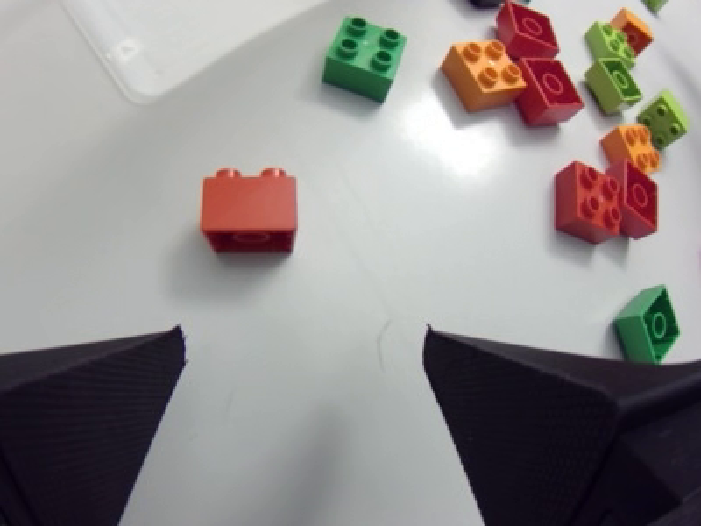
How far away does the surface at <488, 120> sit from the point where this was shot?
Answer: 187 mm.
Does the surface at <128, 297> lie farther from the camera than the surface at <540, 97>? True or false?
Answer: False.
Give me the depth of the surface at <349, 453>.
Answer: 143 mm.
From where this photo was taken, how far away is the surface at <7, 55>?
Answer: 146 mm.
Estimate the distance from the camera to the surface at <169, 142>.
Answer: 155 mm.
How far off is the surface at <193, 321> from whoever took this picture?
Answer: 142 mm.
